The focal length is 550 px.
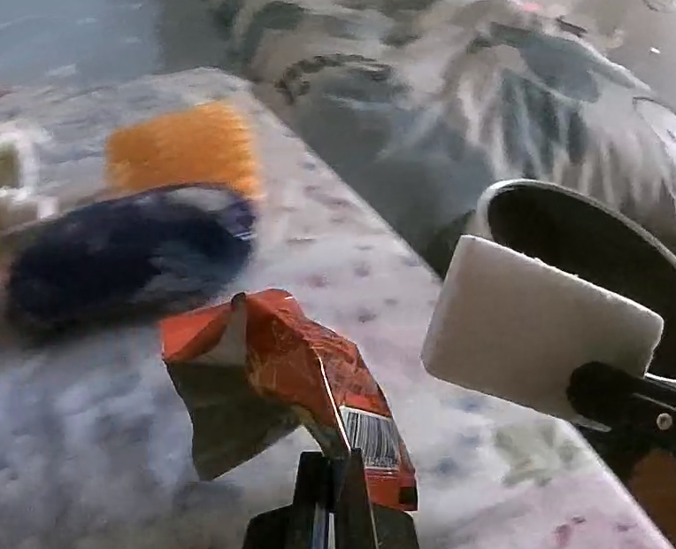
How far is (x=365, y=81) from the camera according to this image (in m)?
0.462

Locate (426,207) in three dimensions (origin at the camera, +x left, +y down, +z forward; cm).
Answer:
(-6.6, -5.1, 40.5)

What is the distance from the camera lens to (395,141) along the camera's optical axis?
0.429 m

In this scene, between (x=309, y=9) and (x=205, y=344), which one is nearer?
(x=205, y=344)

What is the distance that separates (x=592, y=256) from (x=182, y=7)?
87.6 cm

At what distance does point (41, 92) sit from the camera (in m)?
0.374

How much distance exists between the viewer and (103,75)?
622mm

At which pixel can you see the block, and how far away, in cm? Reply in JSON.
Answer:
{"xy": [541, 326], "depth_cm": 16.3}

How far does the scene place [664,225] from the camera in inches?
20.99

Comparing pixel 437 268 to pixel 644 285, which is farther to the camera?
pixel 644 285

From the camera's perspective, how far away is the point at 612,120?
1.718 ft

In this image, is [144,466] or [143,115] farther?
[143,115]

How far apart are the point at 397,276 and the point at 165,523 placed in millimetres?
176

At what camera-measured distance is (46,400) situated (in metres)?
0.184

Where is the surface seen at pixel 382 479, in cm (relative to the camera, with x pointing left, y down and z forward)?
(-1.1, 4.8, 12.2)

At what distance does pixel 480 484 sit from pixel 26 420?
177mm

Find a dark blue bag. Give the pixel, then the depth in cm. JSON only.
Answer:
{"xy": [134, 264], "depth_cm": 20.2}

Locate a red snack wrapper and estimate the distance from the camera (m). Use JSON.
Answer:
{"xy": [297, 366], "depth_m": 0.127}

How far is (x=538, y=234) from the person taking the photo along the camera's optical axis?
417 millimetres

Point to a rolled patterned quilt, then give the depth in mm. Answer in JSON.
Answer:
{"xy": [439, 65], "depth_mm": 538}

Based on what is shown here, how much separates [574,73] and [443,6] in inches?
10.52
